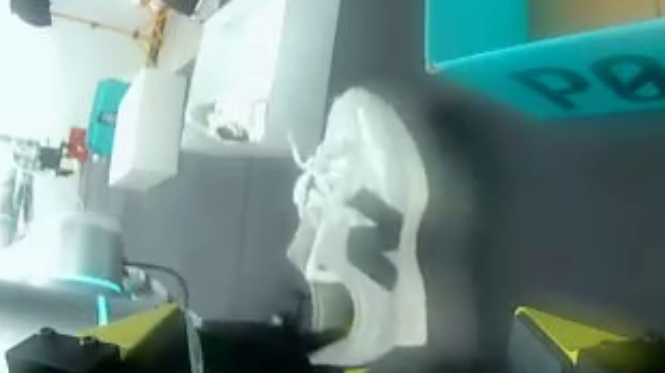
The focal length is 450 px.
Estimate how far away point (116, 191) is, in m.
1.97
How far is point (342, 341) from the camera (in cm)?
41.0
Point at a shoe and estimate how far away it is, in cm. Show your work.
Position in the image: (361, 194)
Endpoints: (356, 365), (360, 89)
Apparent span = sqrt((360 - 356)**2 + (365 - 89)**2) = 276 px
Physical span ~ 28.3 cm
Depth = focal length * physical span / apparent span = 450 * 28.3 / 276 = 46.1 cm
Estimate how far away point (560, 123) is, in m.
0.39
